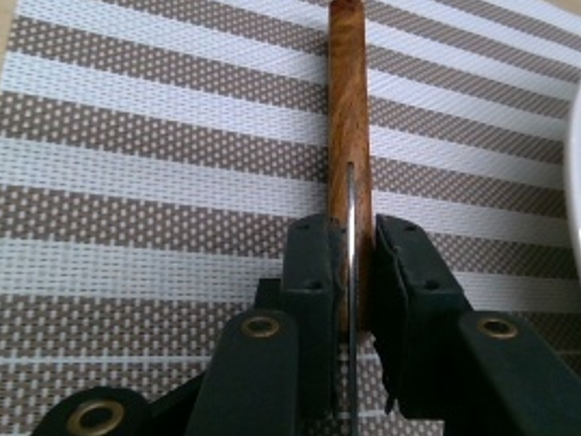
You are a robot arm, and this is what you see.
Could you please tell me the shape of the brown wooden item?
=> Long, straight and narrow
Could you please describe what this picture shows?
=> A black gripper is positioned around a slim brown wooden item with a thin metallic strip in front of it, above a brown and white striped woven placemat, with part of a white object at the right edge.
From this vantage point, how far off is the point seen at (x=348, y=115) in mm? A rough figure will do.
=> Its depth is about 109 mm.
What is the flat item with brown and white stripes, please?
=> It is a woven placemat.
